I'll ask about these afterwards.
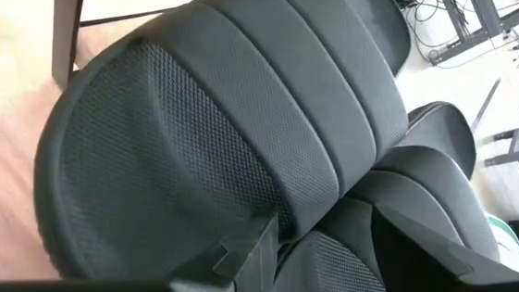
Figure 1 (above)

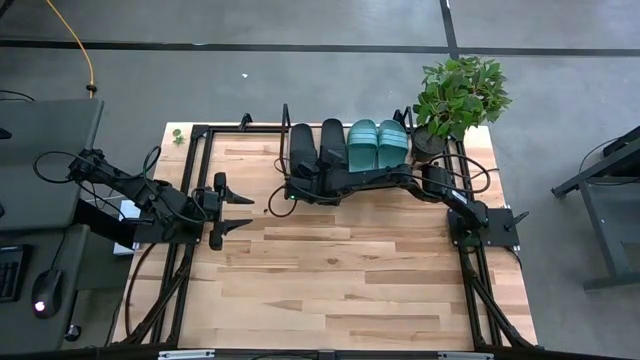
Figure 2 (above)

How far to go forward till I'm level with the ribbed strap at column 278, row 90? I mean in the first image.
approx. 17 mm

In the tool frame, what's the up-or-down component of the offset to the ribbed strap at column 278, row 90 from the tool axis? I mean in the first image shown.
up 42 mm

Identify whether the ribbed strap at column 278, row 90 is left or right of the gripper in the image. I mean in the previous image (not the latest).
left

